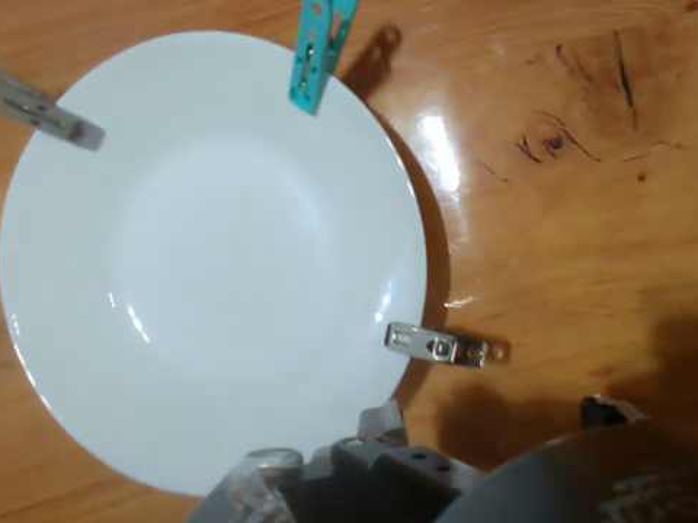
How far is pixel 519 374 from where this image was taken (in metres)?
0.297

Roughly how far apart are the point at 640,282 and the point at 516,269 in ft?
0.174

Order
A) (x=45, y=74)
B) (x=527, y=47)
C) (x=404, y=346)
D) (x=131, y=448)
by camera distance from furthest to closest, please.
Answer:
(x=45, y=74), (x=131, y=448), (x=527, y=47), (x=404, y=346)

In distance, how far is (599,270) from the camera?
28.7 cm

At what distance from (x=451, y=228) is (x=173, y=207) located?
0.449ft

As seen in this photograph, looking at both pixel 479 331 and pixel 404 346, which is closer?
pixel 404 346

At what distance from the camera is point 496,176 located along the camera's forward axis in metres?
0.297

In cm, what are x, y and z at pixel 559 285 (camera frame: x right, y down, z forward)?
(9.4, 1.1, 29.2)

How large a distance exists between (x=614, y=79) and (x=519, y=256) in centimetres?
8.7

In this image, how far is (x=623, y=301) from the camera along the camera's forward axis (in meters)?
0.285

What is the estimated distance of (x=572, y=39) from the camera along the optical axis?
0.287 metres

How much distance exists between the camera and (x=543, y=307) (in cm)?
29.4

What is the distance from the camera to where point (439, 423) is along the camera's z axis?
1.006ft

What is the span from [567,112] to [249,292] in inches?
6.68

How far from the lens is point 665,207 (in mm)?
280

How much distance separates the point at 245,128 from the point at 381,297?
0.339 ft

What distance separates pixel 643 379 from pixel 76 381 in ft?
0.859

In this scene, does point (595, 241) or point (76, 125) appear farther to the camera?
point (76, 125)

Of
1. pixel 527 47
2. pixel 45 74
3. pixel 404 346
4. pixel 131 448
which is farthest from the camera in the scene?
pixel 45 74

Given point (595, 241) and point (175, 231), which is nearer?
point (595, 241)

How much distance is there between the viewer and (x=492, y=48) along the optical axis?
0.971 ft

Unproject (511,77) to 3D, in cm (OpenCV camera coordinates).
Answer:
(7.3, -8.3, 29.4)

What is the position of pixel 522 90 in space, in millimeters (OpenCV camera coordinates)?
(78, -77, 293)
